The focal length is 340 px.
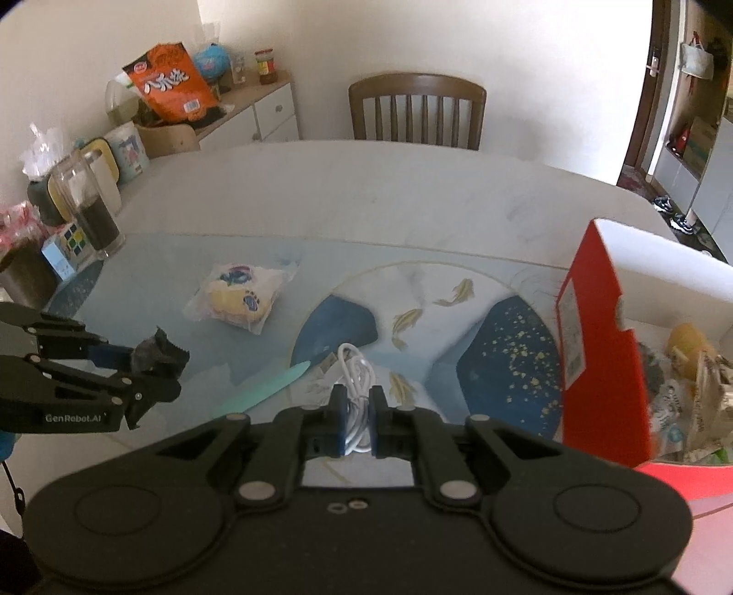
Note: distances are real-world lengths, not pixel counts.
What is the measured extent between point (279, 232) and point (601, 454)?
41.3 centimetres

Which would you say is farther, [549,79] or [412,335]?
[549,79]

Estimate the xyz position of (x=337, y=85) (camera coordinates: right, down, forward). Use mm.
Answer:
(-80, -833, 1047)

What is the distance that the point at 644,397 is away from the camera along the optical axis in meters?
0.134

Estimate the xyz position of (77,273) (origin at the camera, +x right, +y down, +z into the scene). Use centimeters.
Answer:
(-47.2, -6.6, 42.4)

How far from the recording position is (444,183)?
47.6 centimetres

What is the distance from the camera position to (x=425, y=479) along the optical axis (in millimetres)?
61

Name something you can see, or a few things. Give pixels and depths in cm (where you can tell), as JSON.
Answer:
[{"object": "wooden chair", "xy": [418, 84], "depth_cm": 93.1}, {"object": "coiled white USB cable", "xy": [353, 384]}, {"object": "mint-green strip", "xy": [270, 389], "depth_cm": 27.9}]

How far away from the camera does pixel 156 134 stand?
2.128 feet

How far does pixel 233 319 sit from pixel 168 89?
2.293 ft

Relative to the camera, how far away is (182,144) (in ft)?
2.206

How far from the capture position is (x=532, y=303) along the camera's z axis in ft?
1.060

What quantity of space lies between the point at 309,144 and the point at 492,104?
2.583 ft

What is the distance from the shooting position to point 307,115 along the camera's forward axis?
45.79 inches

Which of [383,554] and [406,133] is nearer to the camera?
[383,554]

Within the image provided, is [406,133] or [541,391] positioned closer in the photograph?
[541,391]

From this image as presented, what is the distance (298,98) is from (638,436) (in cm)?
137.9

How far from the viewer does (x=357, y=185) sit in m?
0.486
